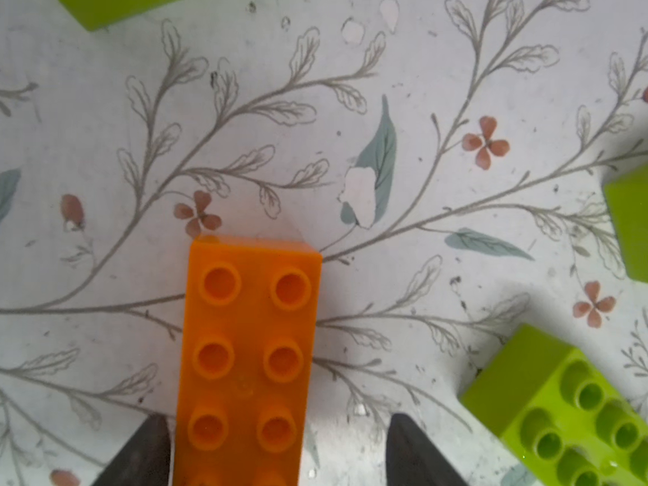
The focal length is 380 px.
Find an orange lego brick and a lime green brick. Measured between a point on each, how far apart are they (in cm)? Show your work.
Orange lego brick: pixel (254, 281), depth ≈ 8.5 cm
Lime green brick: pixel (542, 399), depth ≈ 9.7 cm
Gap in the image plane ≈ 8.0 cm
Depth gap = 9.7 − 8.5 = 1.2 cm
Distance = √(gap in the image plane² + depth gap²) = √(8.0² + 1.2²) = 8.1 cm
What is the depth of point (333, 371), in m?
0.11
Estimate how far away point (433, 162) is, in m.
0.11
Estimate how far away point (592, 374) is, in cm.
9.6
